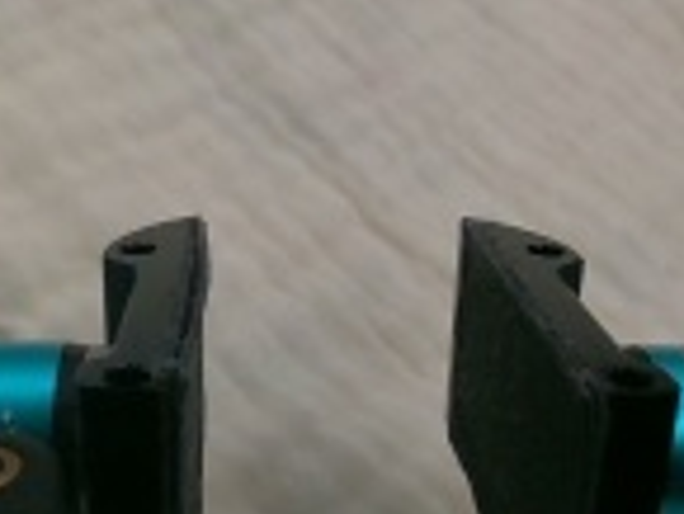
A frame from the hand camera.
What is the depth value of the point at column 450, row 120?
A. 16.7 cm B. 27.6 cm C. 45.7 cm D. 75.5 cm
A

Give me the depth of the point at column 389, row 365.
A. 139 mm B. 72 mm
A

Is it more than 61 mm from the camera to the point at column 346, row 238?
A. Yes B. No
A

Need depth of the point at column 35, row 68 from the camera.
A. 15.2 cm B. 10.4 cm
A

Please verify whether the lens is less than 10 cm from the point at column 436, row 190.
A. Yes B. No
B

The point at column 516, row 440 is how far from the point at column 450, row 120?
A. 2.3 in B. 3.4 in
B

